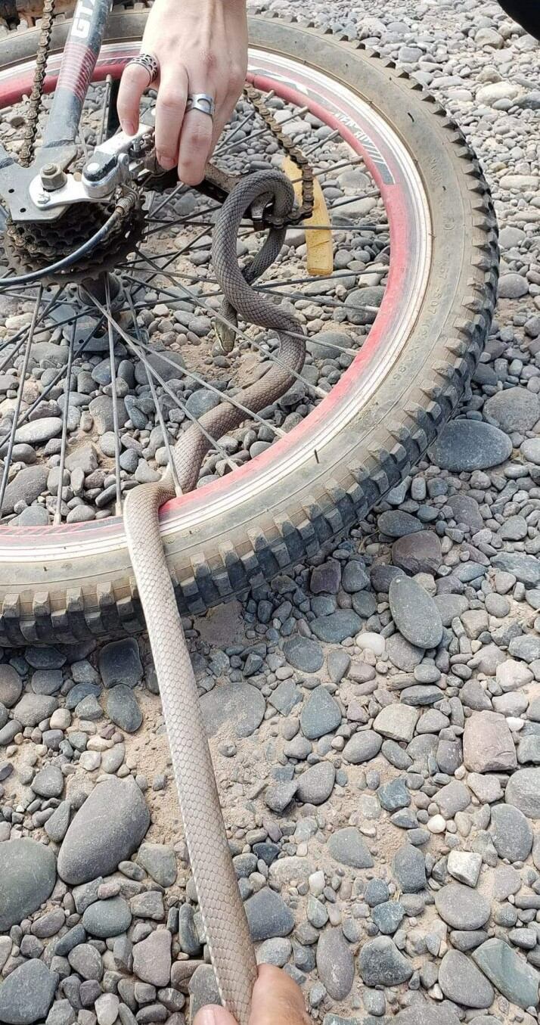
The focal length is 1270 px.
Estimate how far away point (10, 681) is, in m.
1.204
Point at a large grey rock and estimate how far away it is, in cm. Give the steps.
Position in the image: (103, 831)
Endpoints: (68, 881), (136, 785)
Size in the image = sqrt((136 - 68)^2 + (881 - 785)^2) = 118 px
True size: about 10.1 cm
Depth = focal length * true size / size in the image = 1270 * 10.1 / 118 = 108.7 cm
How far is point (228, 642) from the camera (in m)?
1.225
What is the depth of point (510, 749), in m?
1.114
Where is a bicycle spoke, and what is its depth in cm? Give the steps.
Position in the image: (113, 398)
Endpoints: (107, 277), (119, 513)
Size in the image = sqrt((119 - 107)^2 + (513 - 277)^2) = 236 px
True size: about 24.0 cm
Depth = focal length * true size / size in the image = 1270 * 24.0 / 236 = 129.2 cm
